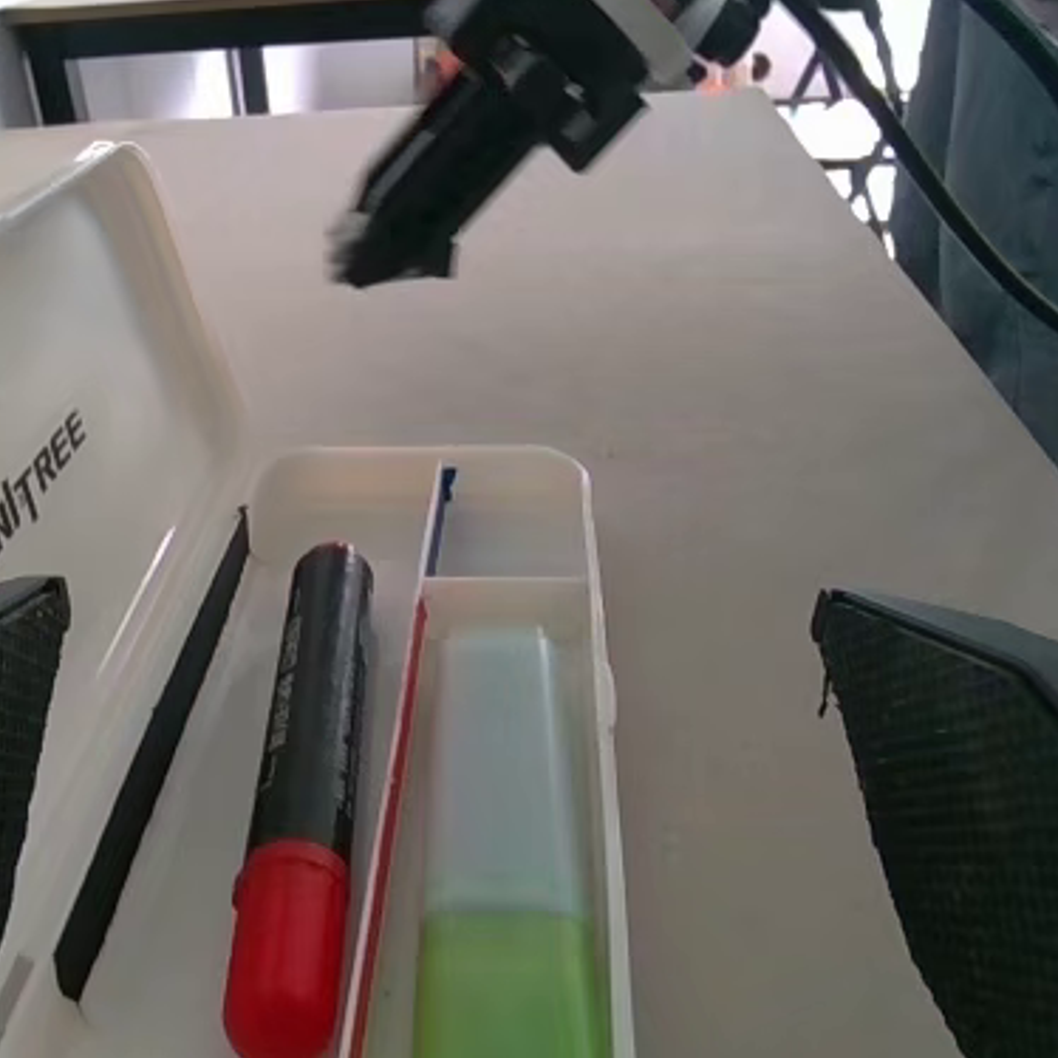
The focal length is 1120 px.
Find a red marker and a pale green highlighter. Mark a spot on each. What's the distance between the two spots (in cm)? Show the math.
Red marker: pixel (304, 804), depth ≈ 18.4 cm
Pale green highlighter: pixel (510, 1000), depth ≈ 15.5 cm
Gap in the image plane ≈ 3.7 cm
Depth gap = 18.4 − 15.5 = 2.9 cm
Total distance = √(gap in the image plane² + depth gap²) = √(3.7² + 2.9²) = 4.7 cm
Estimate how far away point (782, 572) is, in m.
0.25
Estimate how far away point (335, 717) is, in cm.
20.2
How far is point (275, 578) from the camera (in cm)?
26.1
